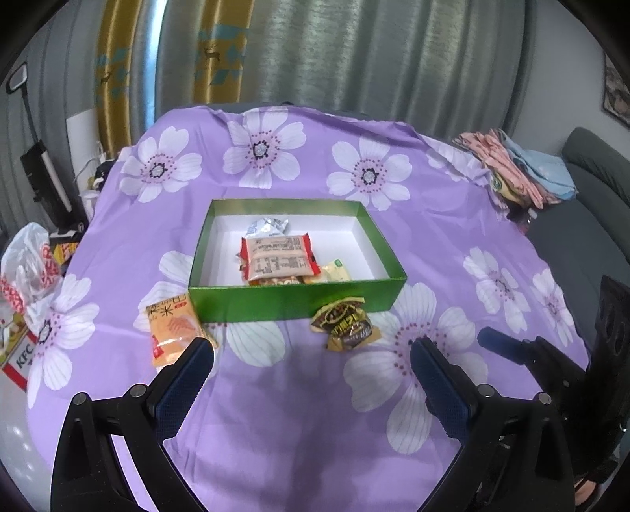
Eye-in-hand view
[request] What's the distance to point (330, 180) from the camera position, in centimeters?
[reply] 60.4 cm
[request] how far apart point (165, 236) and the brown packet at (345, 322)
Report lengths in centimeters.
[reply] 34.2 cm
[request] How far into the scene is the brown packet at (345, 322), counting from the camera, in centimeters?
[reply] 26.5 cm
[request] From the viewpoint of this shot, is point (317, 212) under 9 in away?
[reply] no
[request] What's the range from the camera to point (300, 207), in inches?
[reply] 16.3 in
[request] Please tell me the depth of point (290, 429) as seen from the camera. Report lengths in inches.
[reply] 8.1 in
